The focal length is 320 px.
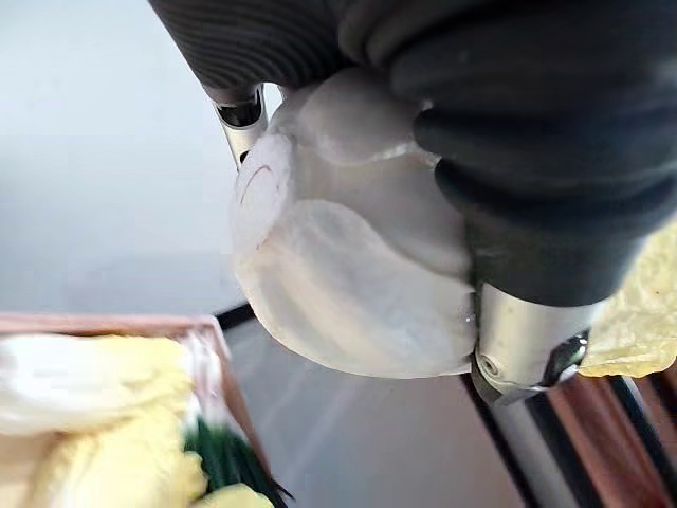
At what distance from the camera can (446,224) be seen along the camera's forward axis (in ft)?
0.247

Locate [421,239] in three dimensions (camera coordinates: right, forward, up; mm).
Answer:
(18, 75, 6)

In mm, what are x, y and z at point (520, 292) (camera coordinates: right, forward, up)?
(38, 70, -6)

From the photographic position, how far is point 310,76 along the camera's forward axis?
8.8 centimetres

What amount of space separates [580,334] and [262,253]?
0.269ft

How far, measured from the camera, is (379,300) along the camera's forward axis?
0.081 m

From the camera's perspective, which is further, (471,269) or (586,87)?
(471,269)

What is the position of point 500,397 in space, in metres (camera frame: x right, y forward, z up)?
(0.045, 0.095, -0.039)

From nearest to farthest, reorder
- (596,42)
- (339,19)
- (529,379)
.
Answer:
1. (596,42)
2. (339,19)
3. (529,379)

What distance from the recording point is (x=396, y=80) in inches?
2.38

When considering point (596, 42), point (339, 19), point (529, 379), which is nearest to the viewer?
point (596, 42)

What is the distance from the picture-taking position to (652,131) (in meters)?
0.046

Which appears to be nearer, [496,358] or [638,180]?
[638,180]

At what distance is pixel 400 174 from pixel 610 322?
9.6 centimetres

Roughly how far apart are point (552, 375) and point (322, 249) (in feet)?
0.228

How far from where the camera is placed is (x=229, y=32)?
75mm

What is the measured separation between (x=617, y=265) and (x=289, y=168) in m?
0.074

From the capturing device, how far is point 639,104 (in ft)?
0.145

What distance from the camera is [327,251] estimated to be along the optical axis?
0.080 metres

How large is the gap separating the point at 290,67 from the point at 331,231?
0.152ft

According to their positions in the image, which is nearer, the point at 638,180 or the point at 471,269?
the point at 638,180

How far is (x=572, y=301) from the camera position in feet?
0.217

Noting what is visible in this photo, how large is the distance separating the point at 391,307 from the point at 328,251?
0.072 ft
